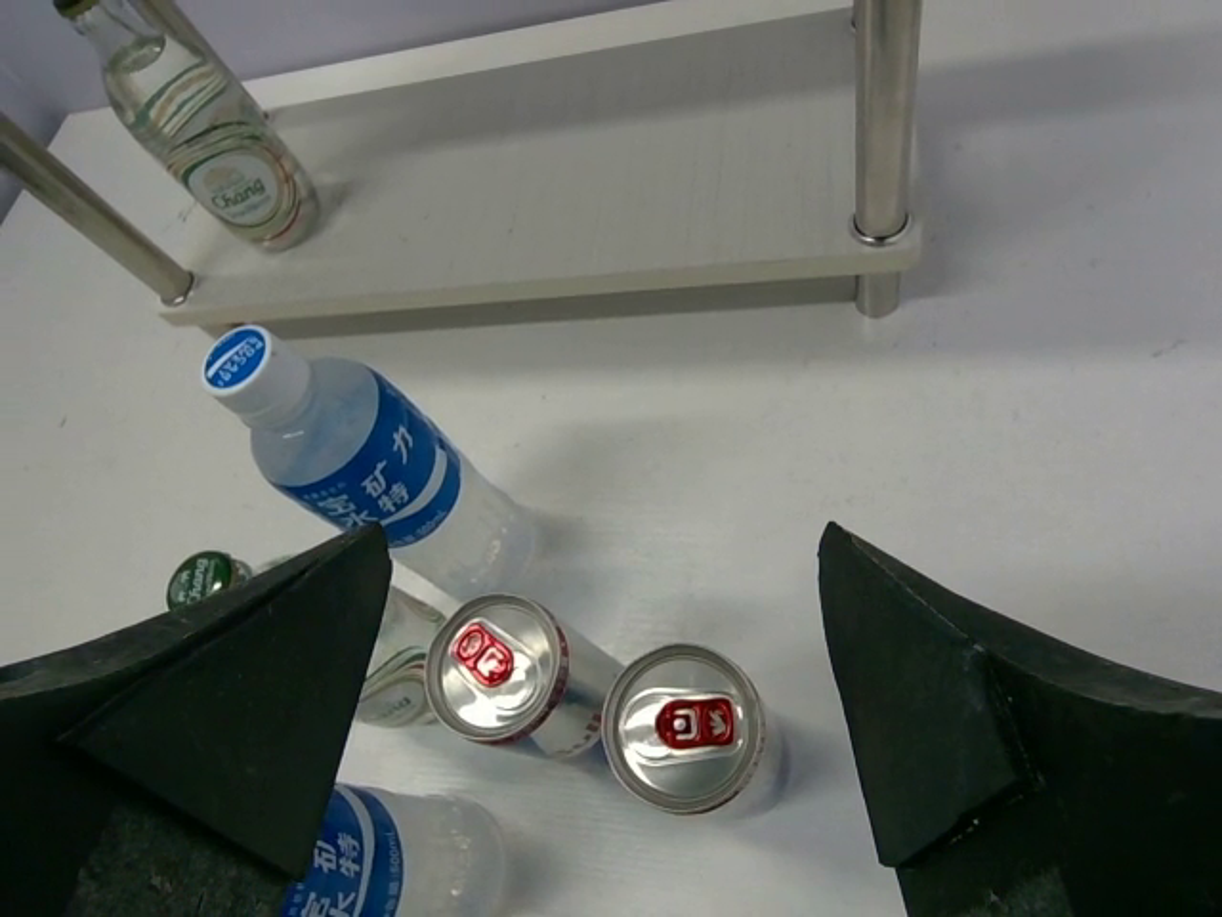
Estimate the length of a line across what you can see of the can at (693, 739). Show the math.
True size ~ 5.0 cm
Opposite edges: (691, 813), (696, 647)
Size in pixels = sqrt((696 - 691)**2 + (813 - 647)**2) = 166 px
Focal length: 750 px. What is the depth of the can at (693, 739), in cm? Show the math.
Depth = focal length * true size / size in pixels = 750 * 5.0 / 166 = 22.6 cm
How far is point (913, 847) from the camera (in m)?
0.096
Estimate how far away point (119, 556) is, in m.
0.512
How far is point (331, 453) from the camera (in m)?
0.283
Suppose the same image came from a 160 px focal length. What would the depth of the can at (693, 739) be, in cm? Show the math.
Depth = focal length * true size / size in pixels = 160 * 5.0 / 166 = 4.8 cm
